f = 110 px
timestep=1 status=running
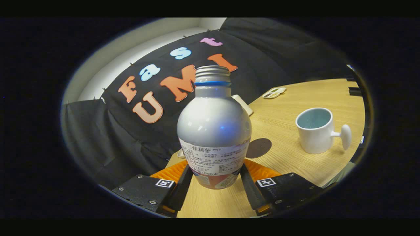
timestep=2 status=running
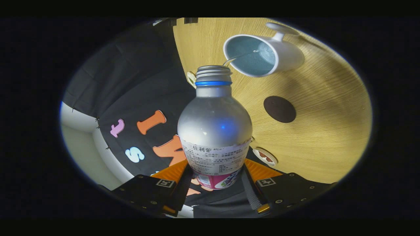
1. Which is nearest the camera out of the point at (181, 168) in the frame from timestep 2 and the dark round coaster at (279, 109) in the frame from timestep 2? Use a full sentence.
Looking at the point at (181, 168) in the frame from timestep 2 and the dark round coaster at (279, 109) in the frame from timestep 2, the camera sits closer to the point at (181, 168) in the frame from timestep 2.
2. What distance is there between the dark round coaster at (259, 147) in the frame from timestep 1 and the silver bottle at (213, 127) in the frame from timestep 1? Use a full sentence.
As the crow flies, the dark round coaster at (259, 147) in the frame from timestep 1 to the silver bottle at (213, 127) in the frame from timestep 1 is 0.231 m.
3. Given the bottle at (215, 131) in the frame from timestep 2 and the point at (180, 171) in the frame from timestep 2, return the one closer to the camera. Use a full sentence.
Measured from the camera, the closer of the bottle at (215, 131) in the frame from timestep 2 and the point at (180, 171) in the frame from timestep 2 is the bottle at (215, 131) in the frame from timestep 2.
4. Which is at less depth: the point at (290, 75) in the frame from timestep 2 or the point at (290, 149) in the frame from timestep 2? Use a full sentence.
Comparing the point at (290, 75) in the frame from timestep 2 with the point at (290, 149) in the frame from timestep 2, the nearer to the camera is the point at (290, 75) in the frame from timestep 2.
